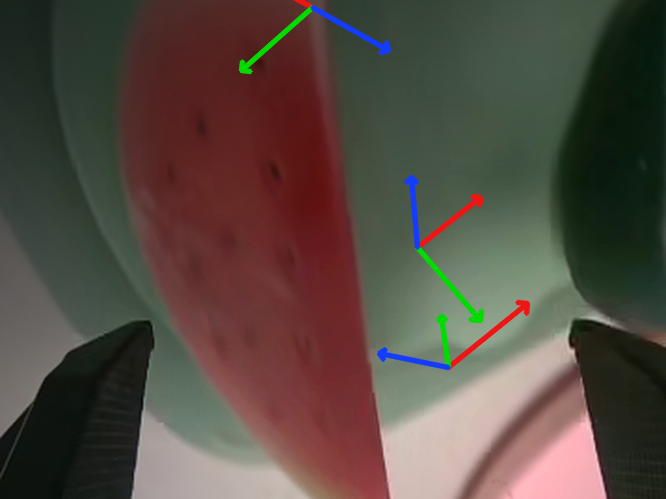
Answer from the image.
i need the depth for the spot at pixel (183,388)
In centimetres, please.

20.2 centimeters

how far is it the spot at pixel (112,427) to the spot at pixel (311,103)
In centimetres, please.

5.6 centimeters

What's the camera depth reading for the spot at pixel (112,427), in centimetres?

9.9 centimeters

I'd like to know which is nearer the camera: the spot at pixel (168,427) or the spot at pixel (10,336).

the spot at pixel (10,336)

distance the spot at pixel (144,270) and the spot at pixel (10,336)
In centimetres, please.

3.6 centimeters

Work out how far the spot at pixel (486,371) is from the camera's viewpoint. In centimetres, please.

25.4 centimeters

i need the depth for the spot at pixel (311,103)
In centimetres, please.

11.2 centimeters

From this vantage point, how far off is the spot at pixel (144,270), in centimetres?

18.4 centimeters

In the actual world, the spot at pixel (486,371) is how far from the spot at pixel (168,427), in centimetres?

11.2 centimeters

